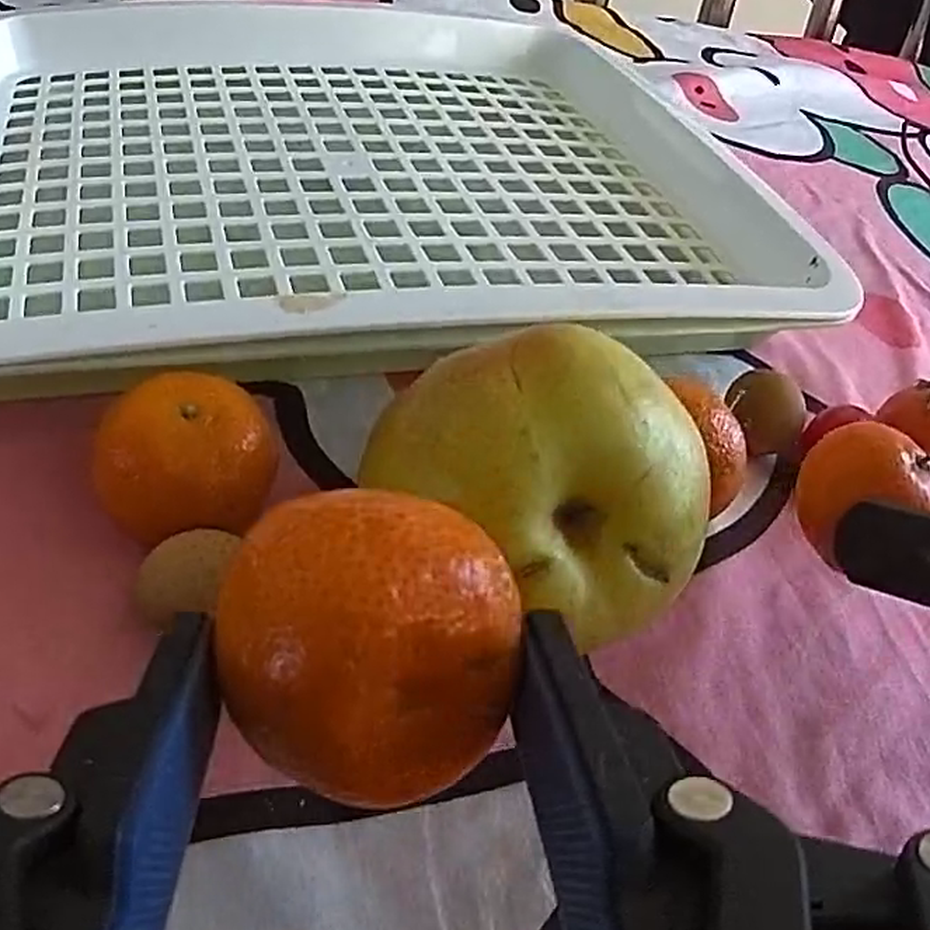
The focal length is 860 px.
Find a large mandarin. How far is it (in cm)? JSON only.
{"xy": [368, 650], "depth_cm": 10.4}
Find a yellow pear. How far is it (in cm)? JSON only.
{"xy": [551, 474], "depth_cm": 14.8}
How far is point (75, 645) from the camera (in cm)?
17.1
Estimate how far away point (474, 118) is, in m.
0.37
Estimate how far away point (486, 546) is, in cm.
11.9
